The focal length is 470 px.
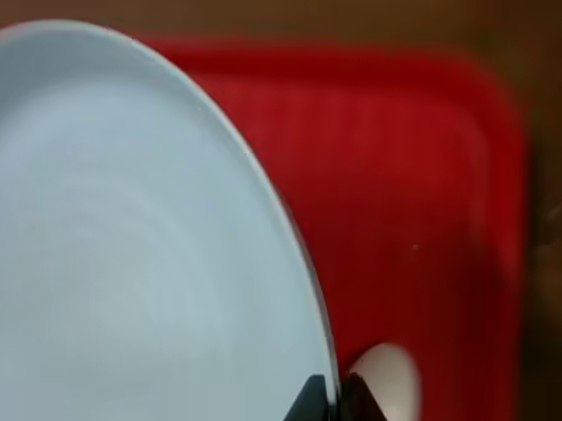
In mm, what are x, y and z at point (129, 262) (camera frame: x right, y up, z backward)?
(-37, -13, -121)

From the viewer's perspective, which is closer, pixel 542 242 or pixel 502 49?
pixel 542 242

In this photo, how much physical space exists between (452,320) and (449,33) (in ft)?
0.46

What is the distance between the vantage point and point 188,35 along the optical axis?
25.9 cm

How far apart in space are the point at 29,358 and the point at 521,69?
0.23 m

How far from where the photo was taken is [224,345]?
105 millimetres

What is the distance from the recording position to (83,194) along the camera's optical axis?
128 millimetres

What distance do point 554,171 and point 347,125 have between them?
97 millimetres

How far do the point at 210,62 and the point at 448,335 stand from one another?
0.568 ft

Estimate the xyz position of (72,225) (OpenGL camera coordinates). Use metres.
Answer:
(-0.054, -0.004, -0.129)

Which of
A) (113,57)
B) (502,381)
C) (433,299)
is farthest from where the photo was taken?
(433,299)

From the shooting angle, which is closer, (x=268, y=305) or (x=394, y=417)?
(x=268, y=305)

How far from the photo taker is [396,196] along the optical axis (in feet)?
0.69

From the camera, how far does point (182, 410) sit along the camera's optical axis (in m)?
0.11

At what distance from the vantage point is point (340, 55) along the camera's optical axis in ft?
0.72

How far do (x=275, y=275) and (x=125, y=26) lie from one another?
0.22 m

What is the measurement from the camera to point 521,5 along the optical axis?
0.22 m

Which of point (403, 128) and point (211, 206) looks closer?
point (211, 206)

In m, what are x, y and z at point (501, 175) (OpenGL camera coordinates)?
(0.097, 0.016, -0.196)

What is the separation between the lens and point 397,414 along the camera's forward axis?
18.4 centimetres

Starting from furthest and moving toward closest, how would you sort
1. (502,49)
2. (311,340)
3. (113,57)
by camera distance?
(502,49), (113,57), (311,340)

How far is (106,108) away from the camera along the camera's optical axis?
12.6cm

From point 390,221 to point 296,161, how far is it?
5.4cm
